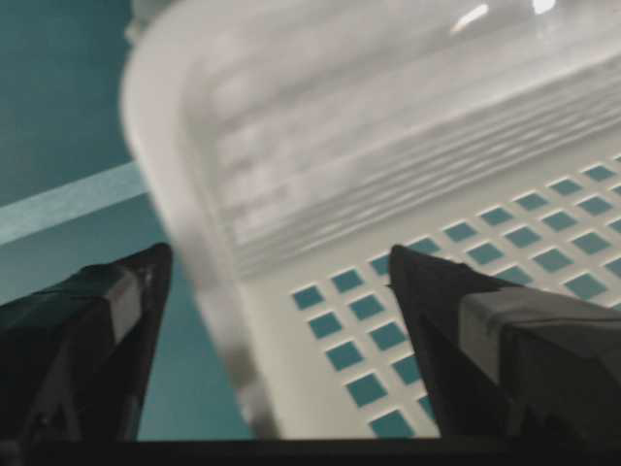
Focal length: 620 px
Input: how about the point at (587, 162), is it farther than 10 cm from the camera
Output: yes
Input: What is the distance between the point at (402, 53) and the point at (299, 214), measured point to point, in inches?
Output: 2.7 in
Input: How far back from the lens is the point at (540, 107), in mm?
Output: 254 mm
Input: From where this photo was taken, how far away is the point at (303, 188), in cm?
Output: 23.3 cm
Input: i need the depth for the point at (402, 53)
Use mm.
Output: 218 mm
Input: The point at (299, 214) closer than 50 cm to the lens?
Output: yes
